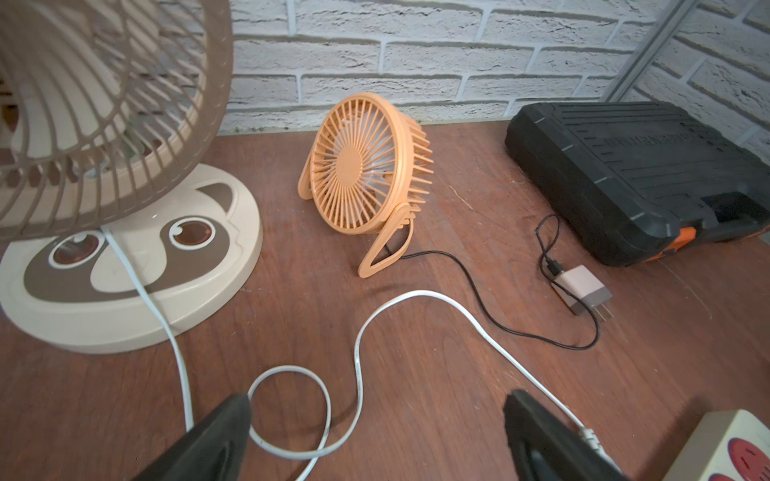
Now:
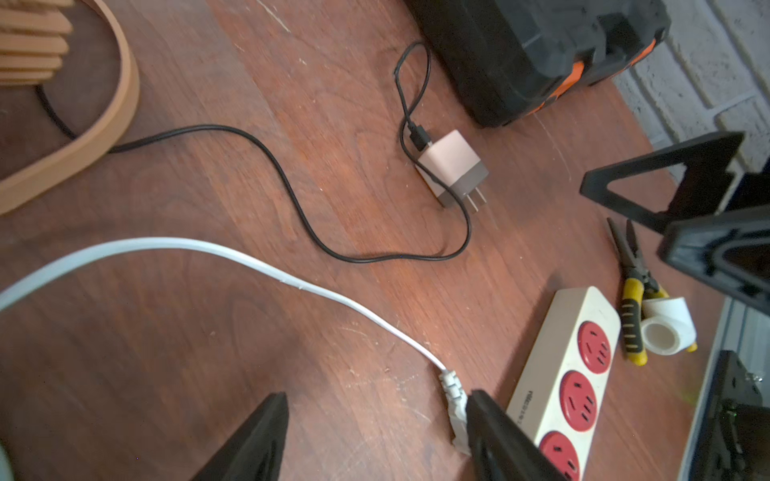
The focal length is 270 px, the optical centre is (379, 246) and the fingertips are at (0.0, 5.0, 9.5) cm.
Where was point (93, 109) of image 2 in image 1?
[395, 242]
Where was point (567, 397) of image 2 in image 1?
out of view
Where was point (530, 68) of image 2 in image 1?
[639, 231]
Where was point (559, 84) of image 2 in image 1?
[671, 242]
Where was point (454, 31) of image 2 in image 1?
[577, 208]
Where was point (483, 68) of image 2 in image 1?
[601, 229]
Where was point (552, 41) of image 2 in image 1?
[655, 216]
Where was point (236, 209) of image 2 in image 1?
[446, 291]
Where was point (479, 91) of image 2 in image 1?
[599, 242]
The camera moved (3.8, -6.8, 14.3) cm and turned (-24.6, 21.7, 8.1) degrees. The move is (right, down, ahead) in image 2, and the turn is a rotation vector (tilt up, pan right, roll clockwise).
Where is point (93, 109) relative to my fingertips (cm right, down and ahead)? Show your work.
Same point in image 1: (395, 242)
Lens distortion: small
With the camera's turn undone = (395, 242) rotated by (24.6, -21.7, -8.1) degrees = (274, 118)
Shift in x = 274 - 93 = 181 px
Pixels from centre = 274 - 379 = -105 px
Depth = (focal length * move right - pixels from centre * move ahead) / shift = (270 * 3.8 - (-105) * 14.3) / 181 = (1026 - (-1501.5)) / 181 = 2527.5 / 181 = 14.0 cm
Right of the camera ~ -14.9 cm
Down from the camera ~ -6.7 cm
Offset = (right, down, depth) - fingertips = (-14.9, -6.7, 14.0) - (0.0, 5.0, 9.5) = (-14.9, -11.7, 4.5) cm
Between the fingers? no
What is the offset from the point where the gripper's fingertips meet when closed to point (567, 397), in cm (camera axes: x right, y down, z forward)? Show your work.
Same point in image 1: out of view, so can't triangulate
Depth ~ 18.3 cm
Right of the camera ~ 12.8 cm
Down from the camera ~ 9.6 cm
Offset = (right, down, depth) - fingertips = (12.8, 9.6, 18.3) - (0.0, 5.0, 9.5) = (12.8, 4.6, 8.8) cm
Between the fingers? no
